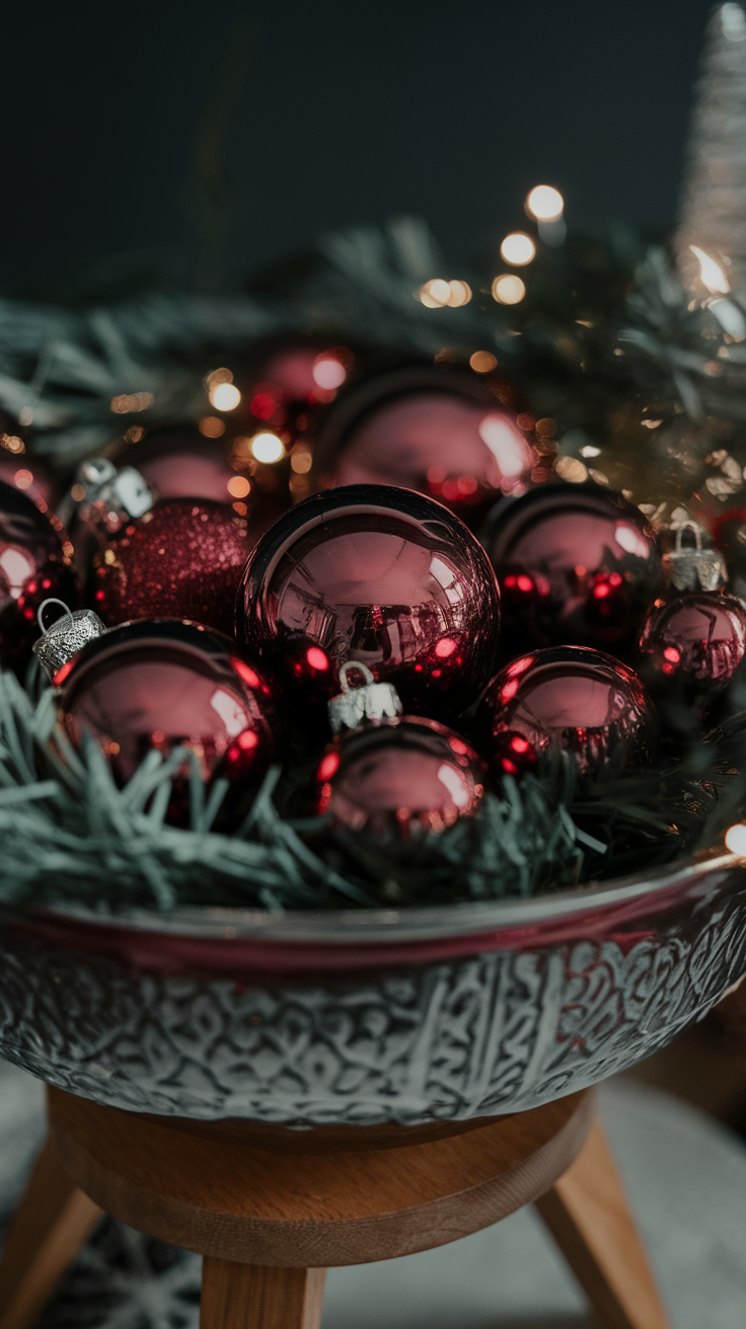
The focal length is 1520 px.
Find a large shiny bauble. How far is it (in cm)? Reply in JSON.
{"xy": [375, 597], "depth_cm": 45.2}
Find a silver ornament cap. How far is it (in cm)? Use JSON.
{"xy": [112, 494], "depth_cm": 53.5}
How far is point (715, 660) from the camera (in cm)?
47.7
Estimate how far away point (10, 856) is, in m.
0.40
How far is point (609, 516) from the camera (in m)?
0.51
